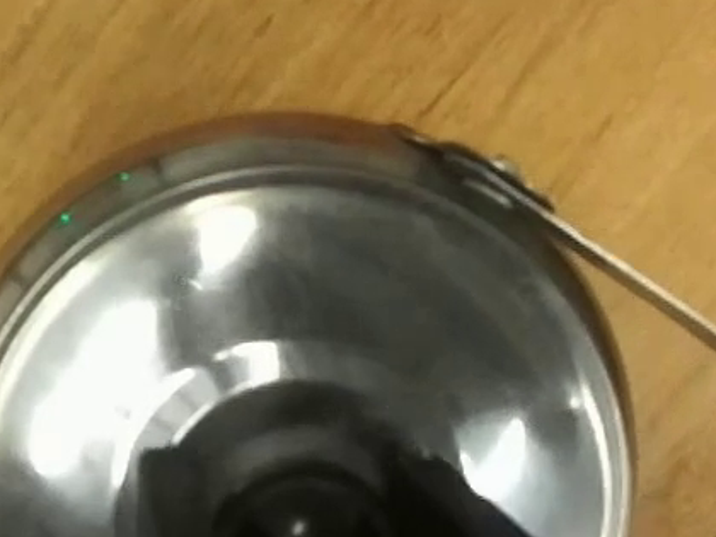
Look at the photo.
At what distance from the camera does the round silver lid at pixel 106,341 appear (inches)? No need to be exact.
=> around 7 inches
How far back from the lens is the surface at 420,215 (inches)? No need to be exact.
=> around 7 inches
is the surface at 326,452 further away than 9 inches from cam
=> no
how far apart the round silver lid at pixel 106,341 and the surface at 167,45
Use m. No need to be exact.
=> around 0.09 meters
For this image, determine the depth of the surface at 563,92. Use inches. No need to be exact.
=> around 10 inches
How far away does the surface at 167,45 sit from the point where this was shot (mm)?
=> around 245 millimeters
